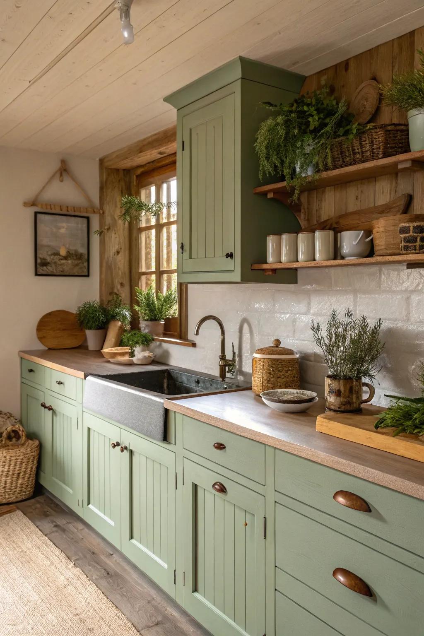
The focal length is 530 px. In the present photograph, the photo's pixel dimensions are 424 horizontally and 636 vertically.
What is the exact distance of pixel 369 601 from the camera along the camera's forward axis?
1389 millimetres

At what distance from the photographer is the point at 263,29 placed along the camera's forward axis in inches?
81.9

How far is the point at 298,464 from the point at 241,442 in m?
0.28

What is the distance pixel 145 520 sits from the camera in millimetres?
2455

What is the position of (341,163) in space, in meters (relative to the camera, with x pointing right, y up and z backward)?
(0.49, 0.59, -2.03)

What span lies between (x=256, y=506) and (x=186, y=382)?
1.33 meters

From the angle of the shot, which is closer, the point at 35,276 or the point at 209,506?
the point at 209,506

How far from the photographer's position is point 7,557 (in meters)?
2.78

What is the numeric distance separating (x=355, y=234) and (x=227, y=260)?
626 mm

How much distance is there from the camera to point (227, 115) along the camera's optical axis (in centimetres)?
236

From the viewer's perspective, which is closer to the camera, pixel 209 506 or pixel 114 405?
pixel 209 506

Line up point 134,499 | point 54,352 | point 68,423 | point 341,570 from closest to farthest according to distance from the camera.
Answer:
point 341,570 < point 134,499 < point 68,423 < point 54,352

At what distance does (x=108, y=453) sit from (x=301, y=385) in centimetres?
107

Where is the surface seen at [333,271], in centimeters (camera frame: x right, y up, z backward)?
(52, 20, -229)

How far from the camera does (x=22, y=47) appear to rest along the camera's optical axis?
2283mm

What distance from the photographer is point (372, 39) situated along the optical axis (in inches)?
82.7

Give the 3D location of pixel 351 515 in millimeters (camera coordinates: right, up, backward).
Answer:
(375, -529, -1430)

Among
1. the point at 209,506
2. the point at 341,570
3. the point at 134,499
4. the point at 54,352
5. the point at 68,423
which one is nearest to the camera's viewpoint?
the point at 341,570

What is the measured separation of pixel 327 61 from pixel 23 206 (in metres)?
2.45

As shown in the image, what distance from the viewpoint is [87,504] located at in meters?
3.02

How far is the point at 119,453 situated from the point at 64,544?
716mm

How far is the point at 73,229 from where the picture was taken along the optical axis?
408cm
